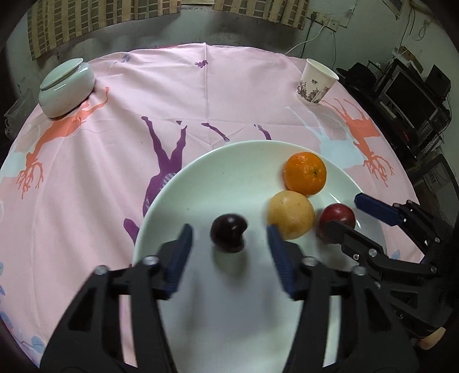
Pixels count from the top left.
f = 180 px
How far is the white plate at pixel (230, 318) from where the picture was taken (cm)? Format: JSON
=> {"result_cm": 11.6}
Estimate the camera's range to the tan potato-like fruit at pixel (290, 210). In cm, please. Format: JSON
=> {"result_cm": 14.1}
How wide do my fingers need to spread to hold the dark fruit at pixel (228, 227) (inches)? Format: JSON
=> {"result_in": 1.0}
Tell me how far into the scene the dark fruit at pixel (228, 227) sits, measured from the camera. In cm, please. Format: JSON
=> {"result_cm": 12.9}
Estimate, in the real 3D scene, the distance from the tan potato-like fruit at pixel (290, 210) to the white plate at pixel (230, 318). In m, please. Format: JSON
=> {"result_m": 0.107}
